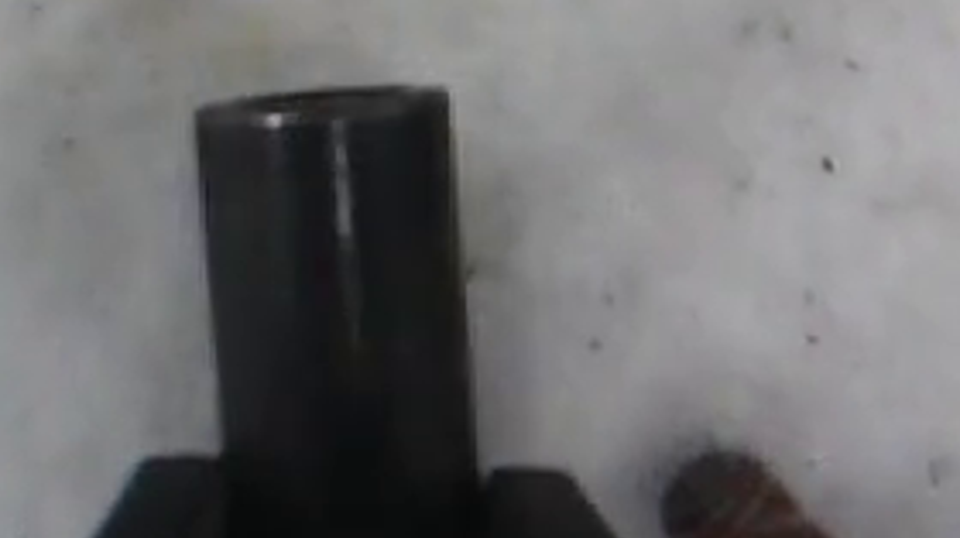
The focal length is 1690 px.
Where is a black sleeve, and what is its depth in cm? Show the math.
Location: (337, 313)
Opposite edges: (217, 364), (466, 343)
Size in pixels = √((466 − 217)² + (364 − 343)²) = 250 px
Actual size ≈ 1.7 cm
Distance from the camera = focal length × actual size ÷ size in pixels = 1690 × 1.7 ÷ 250 = 11.5 cm
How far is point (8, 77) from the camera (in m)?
0.12
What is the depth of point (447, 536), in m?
0.11
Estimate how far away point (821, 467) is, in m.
0.14
